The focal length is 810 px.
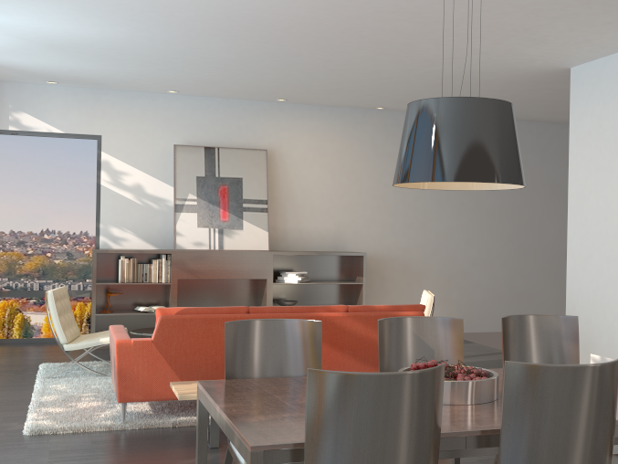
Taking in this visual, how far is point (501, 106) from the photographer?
3.25 m

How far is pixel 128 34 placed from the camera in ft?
24.2

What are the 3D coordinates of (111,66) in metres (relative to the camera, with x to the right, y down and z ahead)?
(-2.10, -1.77, 8.83)

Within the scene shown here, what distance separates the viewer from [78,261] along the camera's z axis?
10292mm

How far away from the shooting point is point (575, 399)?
2.66m

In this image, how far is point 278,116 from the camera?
35.8 ft

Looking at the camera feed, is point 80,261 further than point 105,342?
Yes

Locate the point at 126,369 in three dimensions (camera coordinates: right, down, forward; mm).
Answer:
(-1259, 952, 5691)

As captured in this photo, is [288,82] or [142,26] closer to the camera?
[142,26]

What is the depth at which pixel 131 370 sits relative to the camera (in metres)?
5.70

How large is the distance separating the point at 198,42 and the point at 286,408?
5.18 meters

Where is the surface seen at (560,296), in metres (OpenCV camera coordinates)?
(3.82, 0.98, 12.11)

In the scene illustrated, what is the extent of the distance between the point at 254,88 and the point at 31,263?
347 centimetres

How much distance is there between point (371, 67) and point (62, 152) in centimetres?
417

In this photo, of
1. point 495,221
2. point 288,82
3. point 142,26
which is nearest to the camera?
point 142,26

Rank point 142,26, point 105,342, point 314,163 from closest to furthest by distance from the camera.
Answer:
point 142,26
point 105,342
point 314,163

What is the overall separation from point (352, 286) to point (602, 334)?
13.2ft

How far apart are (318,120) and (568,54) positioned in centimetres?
420

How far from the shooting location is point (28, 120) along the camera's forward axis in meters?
10.1

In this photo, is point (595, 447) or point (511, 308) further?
point (511, 308)

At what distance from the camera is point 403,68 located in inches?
334

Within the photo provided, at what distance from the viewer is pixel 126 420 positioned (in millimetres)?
5839

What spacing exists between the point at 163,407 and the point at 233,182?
4692mm
